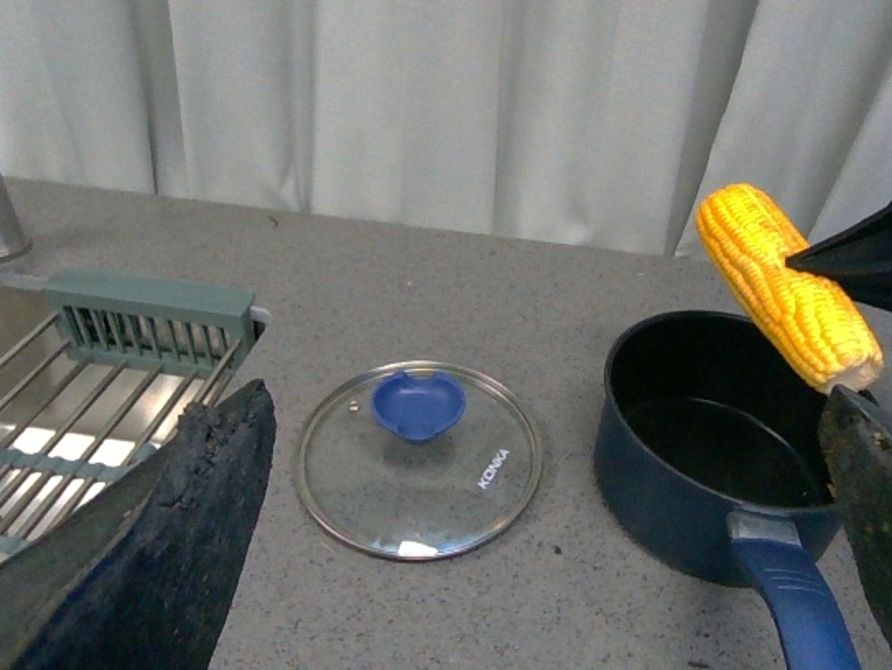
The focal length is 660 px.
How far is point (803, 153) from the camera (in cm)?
63.6
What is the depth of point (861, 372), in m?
0.284
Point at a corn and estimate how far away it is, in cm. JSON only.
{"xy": [805, 315], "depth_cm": 29.9}
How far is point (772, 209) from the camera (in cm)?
34.3
